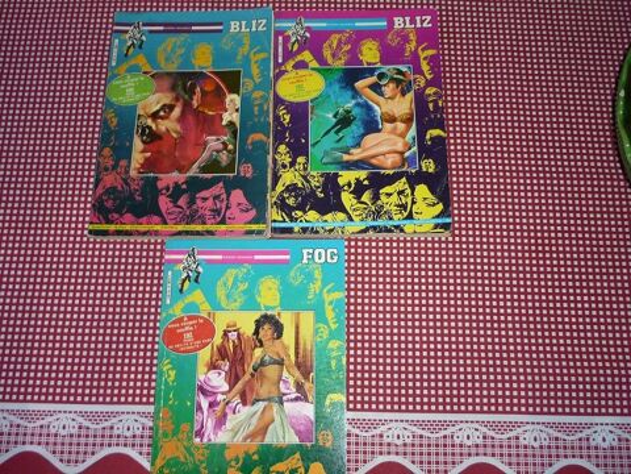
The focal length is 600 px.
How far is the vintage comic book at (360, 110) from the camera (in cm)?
45.3
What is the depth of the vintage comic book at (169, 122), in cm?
45.5
